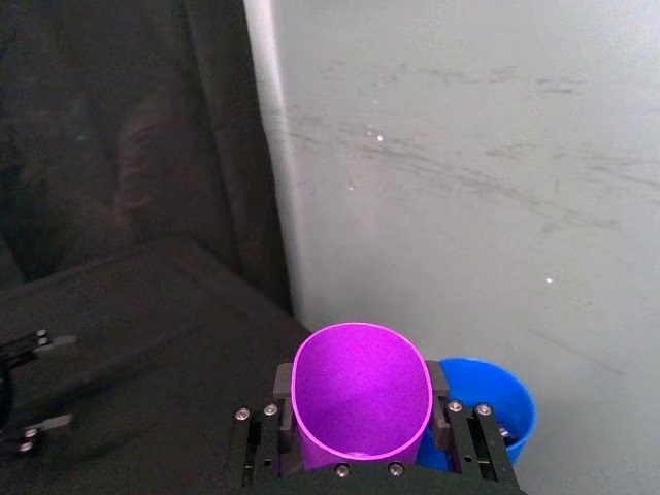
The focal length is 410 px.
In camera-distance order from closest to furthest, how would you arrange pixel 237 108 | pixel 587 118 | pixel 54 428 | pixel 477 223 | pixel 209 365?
pixel 54 428, pixel 587 118, pixel 209 365, pixel 477 223, pixel 237 108

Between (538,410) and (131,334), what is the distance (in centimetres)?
61.5

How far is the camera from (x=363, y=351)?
169mm

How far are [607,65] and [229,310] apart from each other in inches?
21.25

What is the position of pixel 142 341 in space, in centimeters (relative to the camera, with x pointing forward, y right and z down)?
(54.5, -25.1, 12.6)

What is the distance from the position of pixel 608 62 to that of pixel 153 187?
73.1cm

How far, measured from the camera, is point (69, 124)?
2.212 feet

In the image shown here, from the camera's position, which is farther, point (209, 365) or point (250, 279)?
point (250, 279)

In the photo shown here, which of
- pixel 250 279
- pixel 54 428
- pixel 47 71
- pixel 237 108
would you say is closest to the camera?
pixel 54 428

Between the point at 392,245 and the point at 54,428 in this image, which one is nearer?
the point at 54,428

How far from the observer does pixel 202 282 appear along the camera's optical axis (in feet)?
2.19

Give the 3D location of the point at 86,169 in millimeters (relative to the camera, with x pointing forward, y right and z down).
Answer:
(714, -431, -139)

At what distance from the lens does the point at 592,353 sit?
0.52 m

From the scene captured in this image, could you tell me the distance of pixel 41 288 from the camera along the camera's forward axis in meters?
0.68

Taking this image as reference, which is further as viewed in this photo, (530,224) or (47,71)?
(47,71)

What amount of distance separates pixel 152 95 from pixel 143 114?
0.04m

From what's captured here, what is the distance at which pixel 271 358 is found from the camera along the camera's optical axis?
50.2 centimetres

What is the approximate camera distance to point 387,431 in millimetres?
173

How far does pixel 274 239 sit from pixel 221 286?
0.33 metres

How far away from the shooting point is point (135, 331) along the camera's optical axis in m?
0.56

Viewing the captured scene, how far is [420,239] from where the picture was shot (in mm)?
698

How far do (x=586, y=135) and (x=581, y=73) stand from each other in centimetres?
6.4

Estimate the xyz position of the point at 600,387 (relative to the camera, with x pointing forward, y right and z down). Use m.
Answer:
(0.524, 0.354, 0.181)
